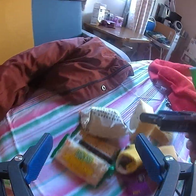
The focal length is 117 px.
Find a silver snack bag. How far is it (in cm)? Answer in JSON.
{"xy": [104, 120], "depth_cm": 21.4}
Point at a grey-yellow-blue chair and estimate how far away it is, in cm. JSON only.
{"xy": [7, 25], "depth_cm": 44.7}
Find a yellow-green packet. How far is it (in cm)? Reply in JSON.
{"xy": [83, 164], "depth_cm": 18.1}
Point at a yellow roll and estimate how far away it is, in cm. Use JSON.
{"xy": [128, 160], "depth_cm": 17.6}
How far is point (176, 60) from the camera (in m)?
2.04
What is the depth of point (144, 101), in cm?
36.1
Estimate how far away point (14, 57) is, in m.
0.22
